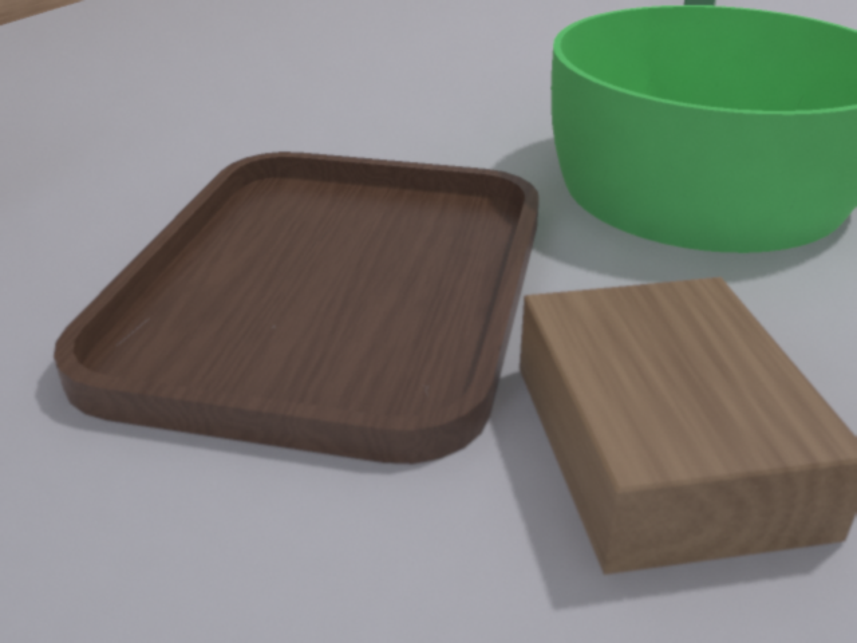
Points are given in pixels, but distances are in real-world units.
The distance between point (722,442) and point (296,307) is 146 millimeters.
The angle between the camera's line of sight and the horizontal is 34°.
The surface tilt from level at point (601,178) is 78°.
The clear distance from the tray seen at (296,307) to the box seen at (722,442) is 5 millimeters.
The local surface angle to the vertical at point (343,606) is 90°.
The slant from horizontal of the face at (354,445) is 90°.
